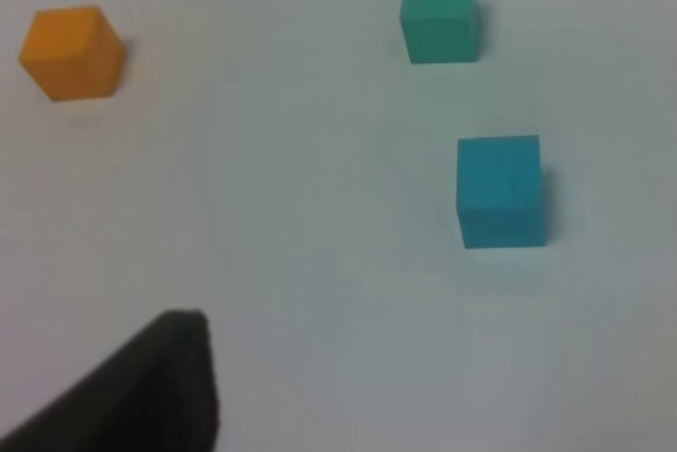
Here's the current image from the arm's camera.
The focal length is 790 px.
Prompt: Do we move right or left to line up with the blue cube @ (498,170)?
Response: right

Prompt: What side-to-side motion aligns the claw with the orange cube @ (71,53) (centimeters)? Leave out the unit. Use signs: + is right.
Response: -19.4

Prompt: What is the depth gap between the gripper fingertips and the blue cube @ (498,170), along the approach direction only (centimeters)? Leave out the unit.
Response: 22.6

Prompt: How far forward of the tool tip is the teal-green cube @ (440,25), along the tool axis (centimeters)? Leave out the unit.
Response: 32.3

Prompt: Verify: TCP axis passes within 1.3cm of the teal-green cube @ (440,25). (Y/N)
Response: N

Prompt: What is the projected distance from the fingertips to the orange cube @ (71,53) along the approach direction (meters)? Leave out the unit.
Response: 0.328

